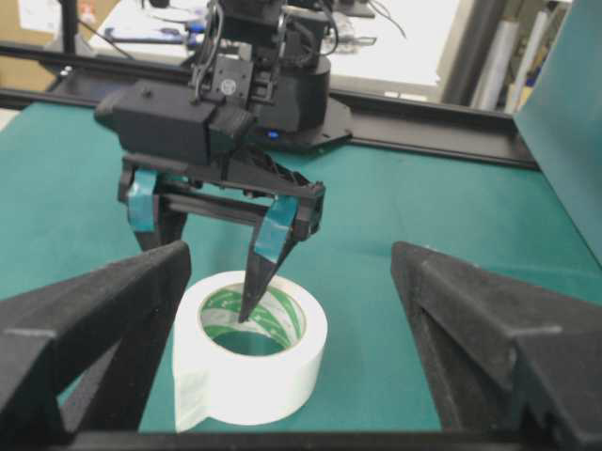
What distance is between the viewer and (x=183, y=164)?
1.191ft

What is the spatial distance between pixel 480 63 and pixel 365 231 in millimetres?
2054

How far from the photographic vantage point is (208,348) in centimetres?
38.7

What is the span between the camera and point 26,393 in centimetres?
7.9

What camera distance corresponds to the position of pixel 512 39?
2.389 meters

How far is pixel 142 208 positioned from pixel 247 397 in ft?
0.453

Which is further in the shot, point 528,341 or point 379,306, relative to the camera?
point 379,306

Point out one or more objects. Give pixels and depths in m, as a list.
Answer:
- duct tape (249, 372): 0.382 m

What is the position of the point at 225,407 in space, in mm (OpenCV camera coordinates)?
(-47, 112, 397)

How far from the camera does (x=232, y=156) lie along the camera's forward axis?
0.370 meters

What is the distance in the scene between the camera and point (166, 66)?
90.3cm

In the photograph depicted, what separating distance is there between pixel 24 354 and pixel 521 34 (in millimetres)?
2616

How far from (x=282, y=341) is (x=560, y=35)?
65.1 cm

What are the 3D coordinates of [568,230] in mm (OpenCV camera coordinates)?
(313, -5, 706)

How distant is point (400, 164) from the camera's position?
781 millimetres

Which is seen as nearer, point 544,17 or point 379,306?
point 379,306

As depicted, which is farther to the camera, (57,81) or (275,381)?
(57,81)

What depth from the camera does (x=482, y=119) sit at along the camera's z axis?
93.2 cm
